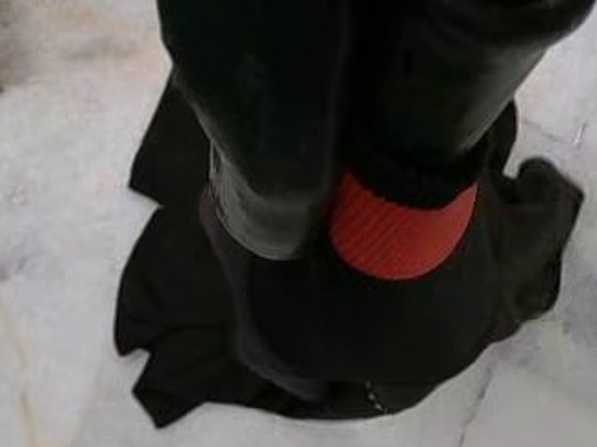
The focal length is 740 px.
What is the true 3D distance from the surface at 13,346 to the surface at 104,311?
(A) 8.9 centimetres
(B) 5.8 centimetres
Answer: (A) 8.9 centimetres
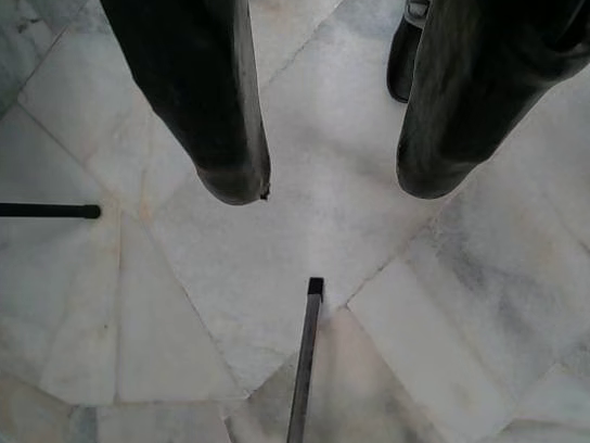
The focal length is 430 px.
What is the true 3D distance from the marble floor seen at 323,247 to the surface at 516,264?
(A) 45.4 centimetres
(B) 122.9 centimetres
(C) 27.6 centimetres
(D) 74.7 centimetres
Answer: (C) 27.6 centimetres
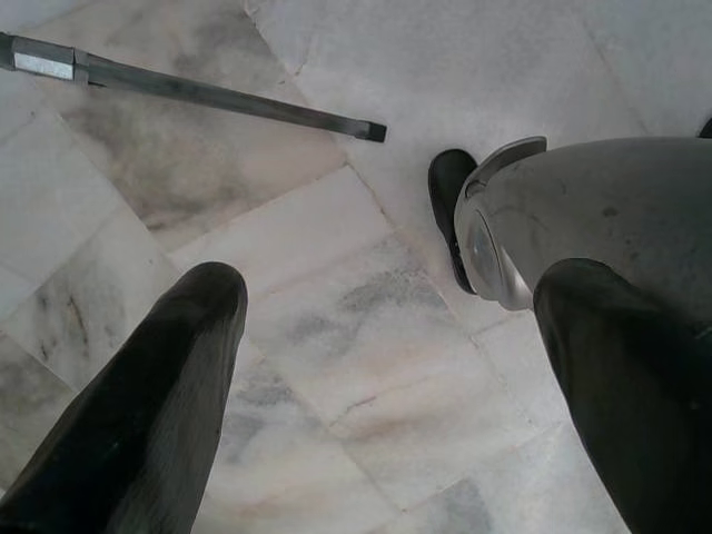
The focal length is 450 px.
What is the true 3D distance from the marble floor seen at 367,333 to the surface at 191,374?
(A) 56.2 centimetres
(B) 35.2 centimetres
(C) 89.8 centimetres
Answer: (A) 56.2 centimetres
